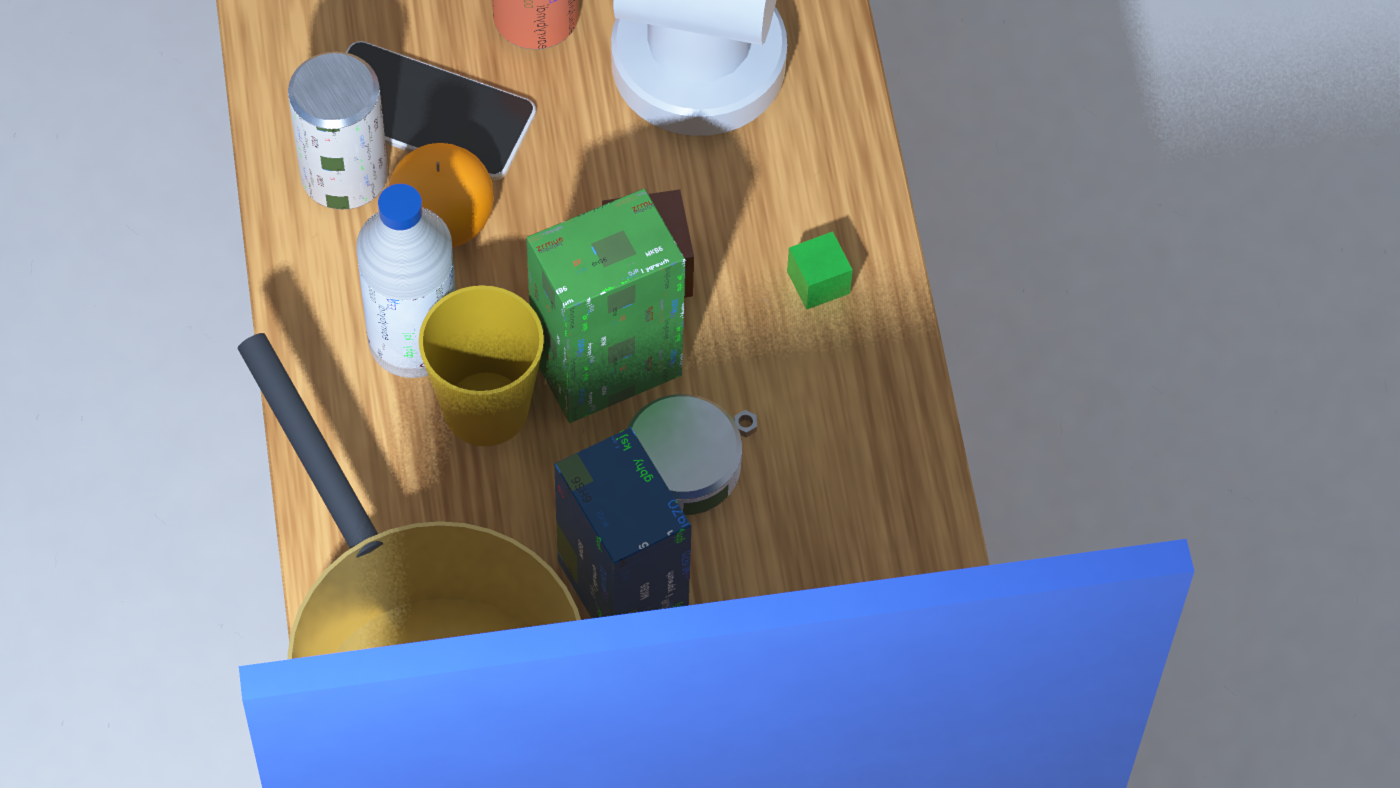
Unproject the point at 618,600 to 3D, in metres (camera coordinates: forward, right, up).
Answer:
(2.526, -0.056, -0.141)

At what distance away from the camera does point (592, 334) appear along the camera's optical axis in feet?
8.511

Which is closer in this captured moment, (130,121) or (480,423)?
(480,423)

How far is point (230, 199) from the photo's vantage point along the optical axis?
3479mm

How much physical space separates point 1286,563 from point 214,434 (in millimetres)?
974

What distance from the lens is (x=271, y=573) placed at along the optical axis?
3.297 metres

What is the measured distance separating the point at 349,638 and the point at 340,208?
0.352 metres

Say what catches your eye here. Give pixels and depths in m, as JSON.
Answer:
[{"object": "can", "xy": [338, 130], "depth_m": 2.675}, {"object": "cube", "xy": [819, 270], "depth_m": 2.718}]

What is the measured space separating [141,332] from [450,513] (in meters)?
0.835

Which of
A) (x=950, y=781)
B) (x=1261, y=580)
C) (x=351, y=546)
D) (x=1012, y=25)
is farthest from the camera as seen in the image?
(x=1012, y=25)

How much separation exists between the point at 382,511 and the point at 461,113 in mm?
336

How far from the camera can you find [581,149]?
2.805 meters

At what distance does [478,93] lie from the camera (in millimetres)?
2818

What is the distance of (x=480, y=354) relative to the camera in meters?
2.690

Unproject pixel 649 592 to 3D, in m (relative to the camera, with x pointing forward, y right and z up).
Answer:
(2.543, -0.035, -0.136)

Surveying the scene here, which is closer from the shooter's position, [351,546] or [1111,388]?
[351,546]

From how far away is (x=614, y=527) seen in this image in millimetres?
2484

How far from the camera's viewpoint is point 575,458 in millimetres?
2508
